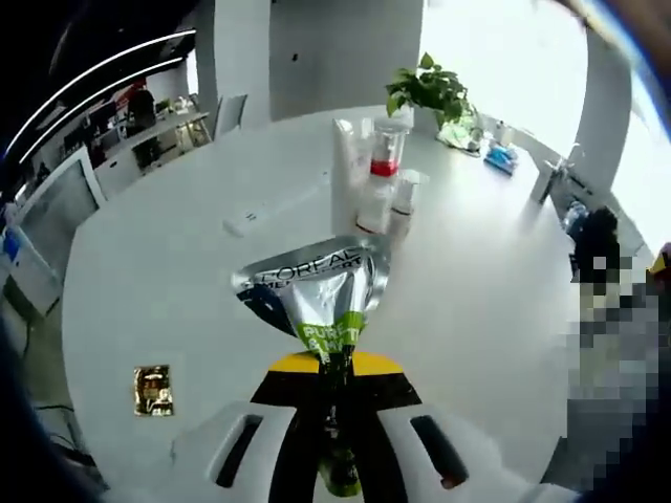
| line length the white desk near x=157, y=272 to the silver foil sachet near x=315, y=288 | 318 mm |
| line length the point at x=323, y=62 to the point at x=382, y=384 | 3122 mm |
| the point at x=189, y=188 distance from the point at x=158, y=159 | 3668 mm |
